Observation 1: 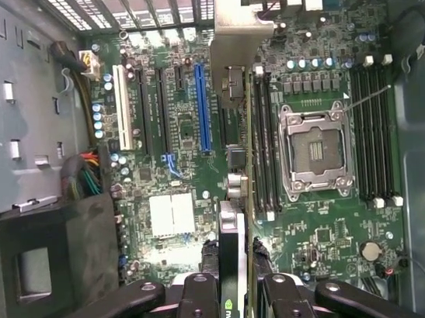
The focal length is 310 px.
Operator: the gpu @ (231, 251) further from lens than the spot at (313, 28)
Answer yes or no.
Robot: No
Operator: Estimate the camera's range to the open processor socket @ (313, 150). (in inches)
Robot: 12.7 inches
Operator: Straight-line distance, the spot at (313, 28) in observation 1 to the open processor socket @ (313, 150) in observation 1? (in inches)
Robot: 5.1 inches
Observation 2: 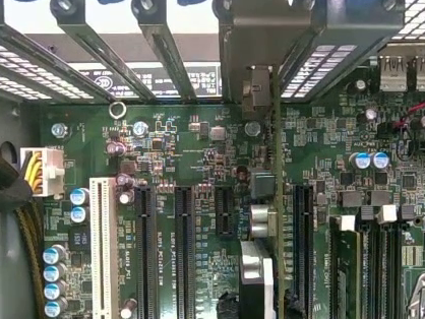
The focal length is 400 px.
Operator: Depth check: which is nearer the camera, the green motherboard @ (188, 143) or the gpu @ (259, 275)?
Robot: The gpu
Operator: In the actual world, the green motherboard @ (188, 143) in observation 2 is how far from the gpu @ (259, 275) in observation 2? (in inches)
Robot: 3.7 inches
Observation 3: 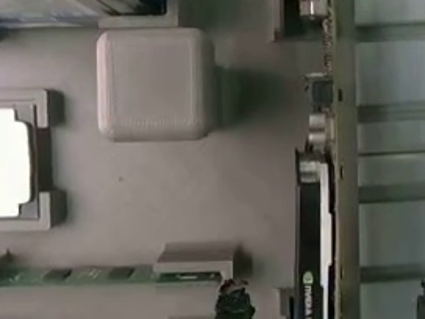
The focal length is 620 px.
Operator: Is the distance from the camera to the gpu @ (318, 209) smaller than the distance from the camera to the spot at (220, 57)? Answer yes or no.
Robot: Yes
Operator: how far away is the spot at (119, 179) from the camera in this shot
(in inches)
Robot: 12.1 inches
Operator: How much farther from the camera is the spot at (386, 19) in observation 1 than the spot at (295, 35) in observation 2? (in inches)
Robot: 8.4 inches
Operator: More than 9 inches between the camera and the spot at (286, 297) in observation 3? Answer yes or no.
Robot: Yes
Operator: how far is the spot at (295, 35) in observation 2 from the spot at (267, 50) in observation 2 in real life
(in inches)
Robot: 0.6 inches
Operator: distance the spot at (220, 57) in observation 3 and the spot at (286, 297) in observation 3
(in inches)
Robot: 4.7 inches
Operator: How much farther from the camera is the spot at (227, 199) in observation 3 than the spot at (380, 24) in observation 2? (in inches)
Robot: 7.9 inches
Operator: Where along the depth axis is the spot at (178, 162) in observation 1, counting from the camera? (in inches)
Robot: 12.7 inches
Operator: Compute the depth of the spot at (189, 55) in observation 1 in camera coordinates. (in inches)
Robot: 12.7 inches
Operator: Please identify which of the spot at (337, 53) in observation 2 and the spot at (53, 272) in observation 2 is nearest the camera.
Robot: The spot at (337, 53) in observation 2
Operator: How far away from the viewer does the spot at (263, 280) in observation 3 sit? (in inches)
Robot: 11.9 inches
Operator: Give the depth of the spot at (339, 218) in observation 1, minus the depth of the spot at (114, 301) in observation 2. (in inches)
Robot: 4.9 inches
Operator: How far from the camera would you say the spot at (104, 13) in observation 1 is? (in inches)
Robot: 11.0 inches
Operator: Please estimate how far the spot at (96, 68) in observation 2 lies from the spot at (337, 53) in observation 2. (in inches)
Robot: 3.4 inches
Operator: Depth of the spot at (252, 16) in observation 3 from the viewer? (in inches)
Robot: 11.6 inches
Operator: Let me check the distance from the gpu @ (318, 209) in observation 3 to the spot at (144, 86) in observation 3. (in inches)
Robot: 3.6 inches
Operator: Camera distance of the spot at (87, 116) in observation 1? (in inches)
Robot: 12.5 inches
